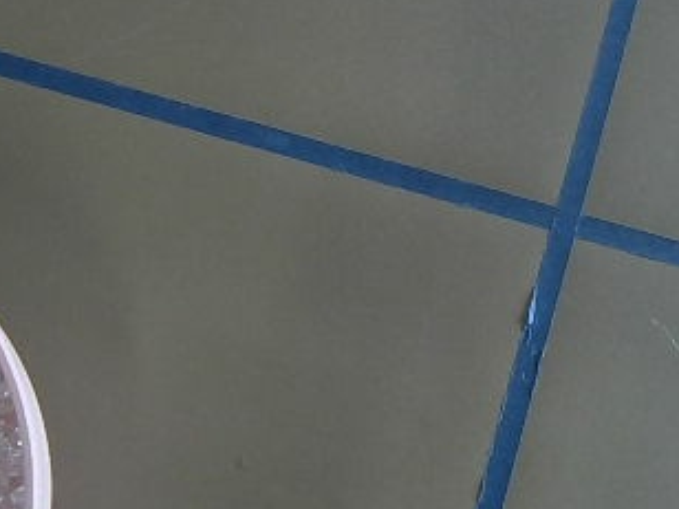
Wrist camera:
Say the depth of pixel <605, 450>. 38.5 centimeters
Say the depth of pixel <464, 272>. 40.1 centimeters
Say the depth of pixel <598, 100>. 41.2 centimeters
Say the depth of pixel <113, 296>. 40.5 centimeters
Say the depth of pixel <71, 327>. 40.4 centimeters
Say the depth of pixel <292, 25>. 42.3 centimeters
